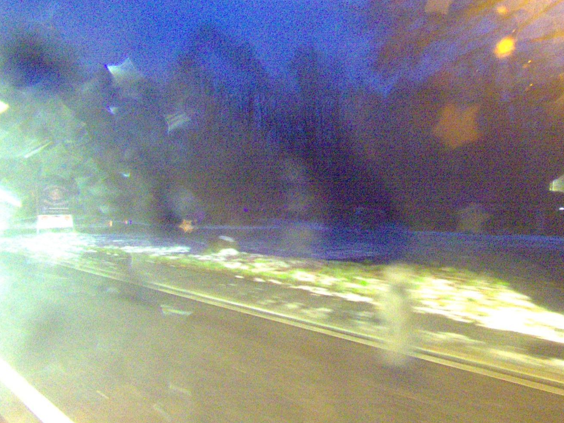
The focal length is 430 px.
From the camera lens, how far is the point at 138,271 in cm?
1062

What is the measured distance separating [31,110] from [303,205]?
3557 cm

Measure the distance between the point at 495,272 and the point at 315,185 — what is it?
50227 mm

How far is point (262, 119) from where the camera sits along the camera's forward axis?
58640mm

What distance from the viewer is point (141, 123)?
68016 mm

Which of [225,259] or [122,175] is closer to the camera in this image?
[225,259]

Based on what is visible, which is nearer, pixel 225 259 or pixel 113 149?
pixel 225 259

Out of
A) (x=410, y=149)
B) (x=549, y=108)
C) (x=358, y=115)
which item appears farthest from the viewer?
(x=410, y=149)

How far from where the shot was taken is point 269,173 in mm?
71578

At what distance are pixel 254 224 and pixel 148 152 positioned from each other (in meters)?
33.8

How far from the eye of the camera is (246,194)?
134 feet

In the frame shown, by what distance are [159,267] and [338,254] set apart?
6.41m

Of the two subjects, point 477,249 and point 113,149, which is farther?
point 113,149

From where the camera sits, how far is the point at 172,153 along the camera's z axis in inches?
2842

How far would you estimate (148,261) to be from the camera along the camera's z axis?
12187mm

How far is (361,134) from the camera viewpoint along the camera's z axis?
50321mm

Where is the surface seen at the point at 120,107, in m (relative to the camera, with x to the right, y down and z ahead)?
(-25.62, -16.20, 71.25)

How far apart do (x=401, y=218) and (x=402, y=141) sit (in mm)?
10334

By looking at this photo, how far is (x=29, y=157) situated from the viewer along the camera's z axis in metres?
33.7

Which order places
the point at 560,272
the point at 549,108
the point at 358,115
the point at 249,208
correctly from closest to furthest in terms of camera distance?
the point at 560,272, the point at 549,108, the point at 249,208, the point at 358,115

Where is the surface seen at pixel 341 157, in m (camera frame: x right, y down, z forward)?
(7.58, -6.68, 54.05)

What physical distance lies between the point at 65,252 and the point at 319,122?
41.8 m

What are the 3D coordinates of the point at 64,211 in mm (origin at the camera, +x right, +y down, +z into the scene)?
(-11026, -7, 23296)
